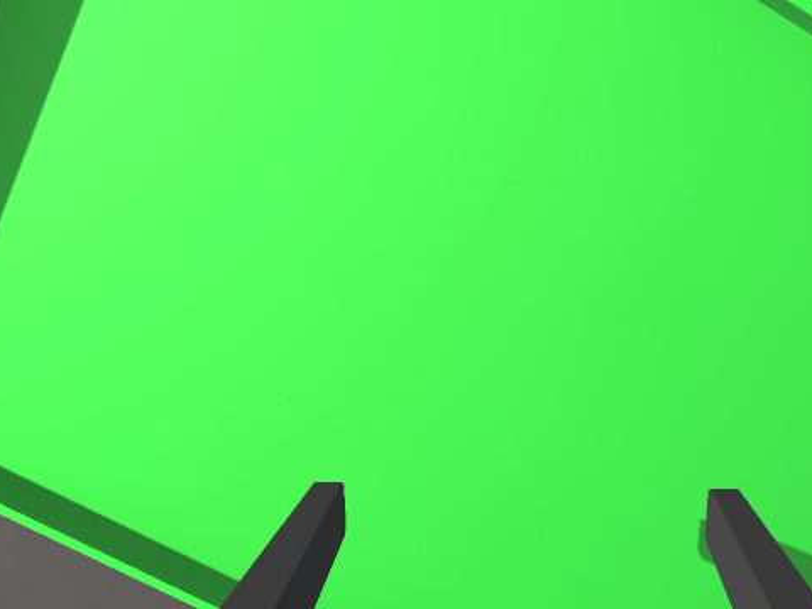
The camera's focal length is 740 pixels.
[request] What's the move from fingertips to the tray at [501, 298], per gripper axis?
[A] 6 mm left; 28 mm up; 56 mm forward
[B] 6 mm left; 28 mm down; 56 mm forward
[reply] A
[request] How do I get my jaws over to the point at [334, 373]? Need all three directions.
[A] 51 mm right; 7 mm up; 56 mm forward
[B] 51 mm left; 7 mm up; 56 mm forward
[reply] B
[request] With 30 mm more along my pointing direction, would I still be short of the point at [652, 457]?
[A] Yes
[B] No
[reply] A
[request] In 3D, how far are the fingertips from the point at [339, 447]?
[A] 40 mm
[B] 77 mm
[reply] B
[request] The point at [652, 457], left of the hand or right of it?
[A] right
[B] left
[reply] A
